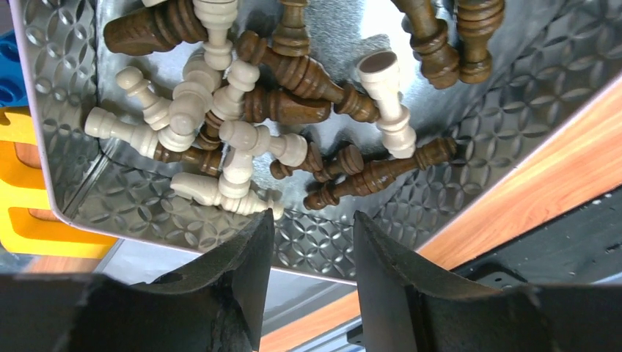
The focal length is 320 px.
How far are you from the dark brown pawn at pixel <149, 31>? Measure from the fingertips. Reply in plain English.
99 mm away.
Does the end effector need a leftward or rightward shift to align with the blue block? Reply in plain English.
I'd say left.
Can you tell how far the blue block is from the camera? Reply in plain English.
129 mm or so.
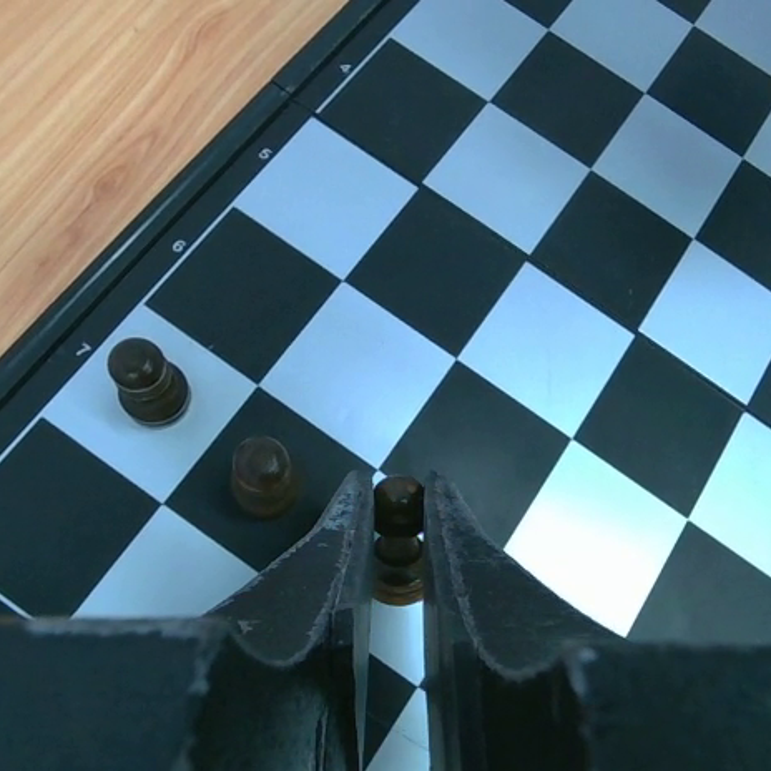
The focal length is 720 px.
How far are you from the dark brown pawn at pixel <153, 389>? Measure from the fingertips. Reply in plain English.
56 mm away.
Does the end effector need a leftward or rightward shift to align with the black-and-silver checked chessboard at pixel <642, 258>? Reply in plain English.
I'd say right.
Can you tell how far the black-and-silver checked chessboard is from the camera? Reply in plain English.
201 mm or so.
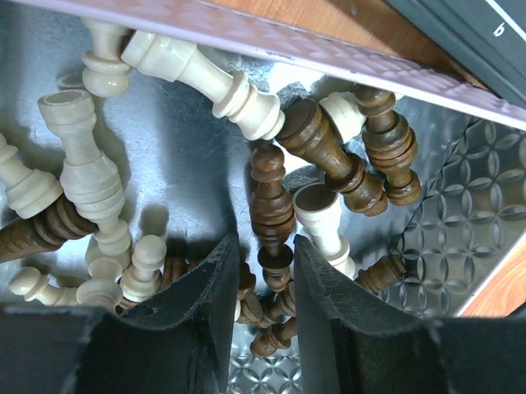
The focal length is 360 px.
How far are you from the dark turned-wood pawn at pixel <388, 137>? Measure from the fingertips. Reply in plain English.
65 mm away.
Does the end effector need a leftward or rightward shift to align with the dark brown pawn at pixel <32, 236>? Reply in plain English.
I'd say left.
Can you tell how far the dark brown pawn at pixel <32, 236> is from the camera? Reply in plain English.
116 mm or so.
